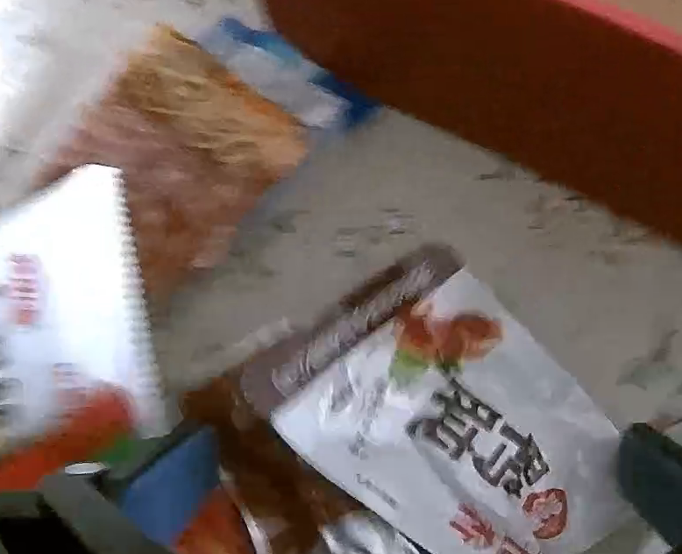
> Tell me the distance from the viewpoint to the point at (542,224).
A: 83 mm
B: 389 mm
C: 180 mm
C
> How much distance separates the camera from the point at (679,149)?
A: 138 mm
B: 242 mm
A
> From the camera, how far is the point at (37,514)?
A: 140 mm
B: 46 mm
C: 80 mm
C
> I want to know how far the point at (542,224) is from the point at (451,497).
A: 82 mm
B: 45 mm
C: 149 mm
A
> camera to the point at (629,514) longer than camera to the point at (108,301)?
A: No
B: Yes
A
> Seen from the camera, which is farther off, the point at (290,307) or the point at (451,497)?
A: the point at (290,307)
B: the point at (451,497)
A
